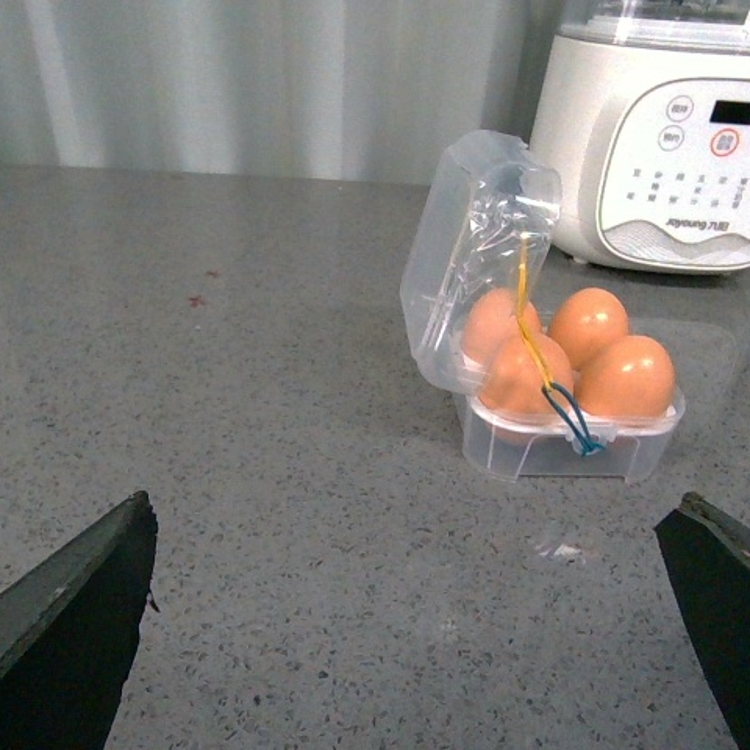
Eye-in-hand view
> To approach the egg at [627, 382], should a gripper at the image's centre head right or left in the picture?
Right
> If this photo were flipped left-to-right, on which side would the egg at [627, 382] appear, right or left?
Left
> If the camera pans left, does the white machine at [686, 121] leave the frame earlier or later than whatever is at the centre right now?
Earlier
